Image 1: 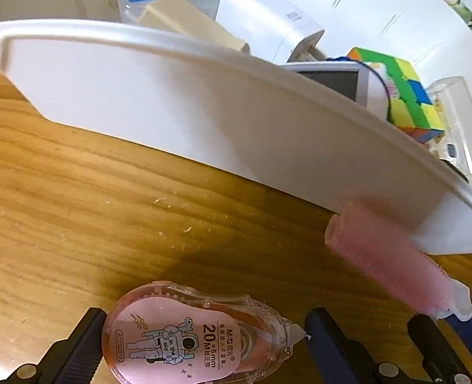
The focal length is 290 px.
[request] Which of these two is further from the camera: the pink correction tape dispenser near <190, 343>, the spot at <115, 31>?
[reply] The pink correction tape dispenser near <190, 343>.
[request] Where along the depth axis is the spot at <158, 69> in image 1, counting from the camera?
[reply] 7.9 centimeters.
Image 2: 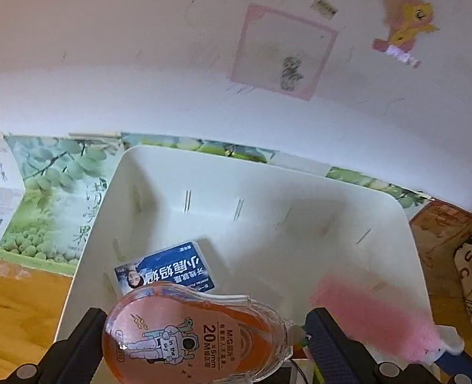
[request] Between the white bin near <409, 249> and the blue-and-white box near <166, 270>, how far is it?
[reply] 24.6 centimeters.
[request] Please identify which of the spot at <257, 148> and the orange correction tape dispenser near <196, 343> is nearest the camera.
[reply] The orange correction tape dispenser near <196, 343>.
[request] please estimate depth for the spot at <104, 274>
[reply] 22.1 centimeters.
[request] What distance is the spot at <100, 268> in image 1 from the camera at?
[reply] 12.3 centimeters.
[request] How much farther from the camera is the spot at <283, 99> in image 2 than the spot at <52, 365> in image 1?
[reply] 17.5 centimeters.
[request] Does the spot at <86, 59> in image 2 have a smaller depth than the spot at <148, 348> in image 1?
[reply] No.
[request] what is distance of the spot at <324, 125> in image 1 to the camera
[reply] 8.6 centimeters.
